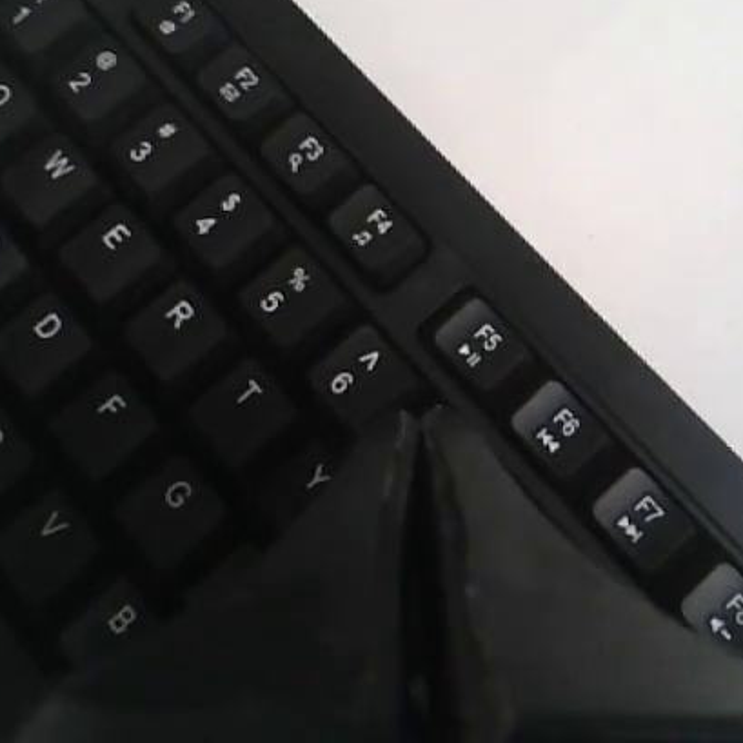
the keyboard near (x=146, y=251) side relative to gripper (left/right)	Left.
in-hand camera vertical offset from the gripper's centerline to the keyboard	20 millimetres up.
estimated depth of the keyboard	162 millimetres.
